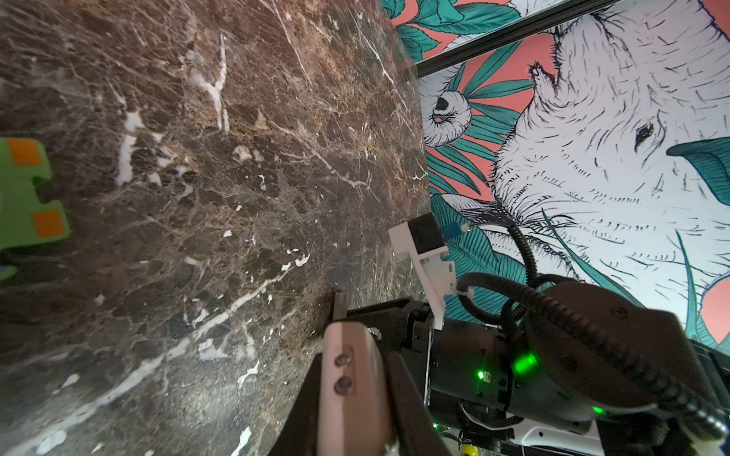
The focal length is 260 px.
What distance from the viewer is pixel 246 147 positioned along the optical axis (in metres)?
0.202

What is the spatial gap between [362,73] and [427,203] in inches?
14.86

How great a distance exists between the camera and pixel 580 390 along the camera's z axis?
125mm

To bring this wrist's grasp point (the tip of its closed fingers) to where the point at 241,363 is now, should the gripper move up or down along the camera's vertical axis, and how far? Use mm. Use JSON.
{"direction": "down", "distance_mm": 43}

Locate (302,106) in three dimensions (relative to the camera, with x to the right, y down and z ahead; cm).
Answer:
(-5.7, -11.0, 26.8)

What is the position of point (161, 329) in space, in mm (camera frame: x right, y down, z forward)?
(-108, 56, 141)

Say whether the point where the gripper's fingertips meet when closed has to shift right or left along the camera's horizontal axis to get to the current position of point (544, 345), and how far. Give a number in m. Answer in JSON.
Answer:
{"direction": "right", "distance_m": 0.103}

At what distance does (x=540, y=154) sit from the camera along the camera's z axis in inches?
26.26

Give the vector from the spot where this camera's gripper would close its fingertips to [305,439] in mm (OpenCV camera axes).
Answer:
(-11, -4, -35)

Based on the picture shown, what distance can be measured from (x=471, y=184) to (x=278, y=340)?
69.2cm

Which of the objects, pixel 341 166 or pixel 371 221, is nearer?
pixel 341 166

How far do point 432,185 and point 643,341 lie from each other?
27.39 inches

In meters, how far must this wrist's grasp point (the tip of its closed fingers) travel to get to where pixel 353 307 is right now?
0.227

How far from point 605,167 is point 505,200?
0.703ft

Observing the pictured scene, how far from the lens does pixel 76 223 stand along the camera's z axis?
116 millimetres

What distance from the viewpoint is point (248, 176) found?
0.201m

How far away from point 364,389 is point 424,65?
89.5cm

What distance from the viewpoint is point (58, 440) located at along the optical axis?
10.6cm

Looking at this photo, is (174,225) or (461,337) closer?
(174,225)

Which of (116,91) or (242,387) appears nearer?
(116,91)

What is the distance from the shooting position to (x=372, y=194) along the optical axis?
39.6 cm

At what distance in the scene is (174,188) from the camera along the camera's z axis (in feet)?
0.504

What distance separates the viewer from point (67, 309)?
11.1 centimetres

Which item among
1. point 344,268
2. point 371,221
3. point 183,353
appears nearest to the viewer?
point 183,353

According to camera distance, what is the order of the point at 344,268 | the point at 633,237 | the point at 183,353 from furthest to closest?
1. the point at 633,237
2. the point at 344,268
3. the point at 183,353

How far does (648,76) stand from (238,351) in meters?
0.918

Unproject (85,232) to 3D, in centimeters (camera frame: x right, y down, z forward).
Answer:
(-12.6, 0.6, 11.8)
